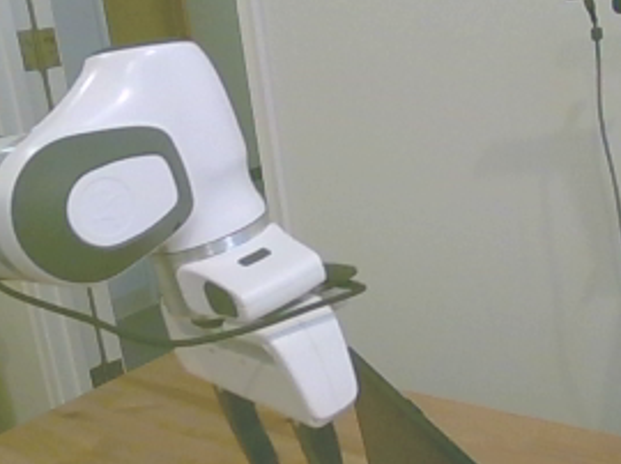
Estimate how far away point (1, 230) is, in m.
0.514
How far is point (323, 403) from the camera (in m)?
0.563
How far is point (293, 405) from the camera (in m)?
0.582
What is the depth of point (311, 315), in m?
0.565
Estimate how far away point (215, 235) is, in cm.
57.9
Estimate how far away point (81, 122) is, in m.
0.527
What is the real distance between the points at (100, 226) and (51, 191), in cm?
3.3
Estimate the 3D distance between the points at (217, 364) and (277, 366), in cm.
9.2
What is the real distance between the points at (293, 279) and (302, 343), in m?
0.040
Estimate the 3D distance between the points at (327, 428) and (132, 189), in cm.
21.6
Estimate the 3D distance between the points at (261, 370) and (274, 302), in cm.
6.9
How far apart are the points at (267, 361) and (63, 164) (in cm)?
18.3
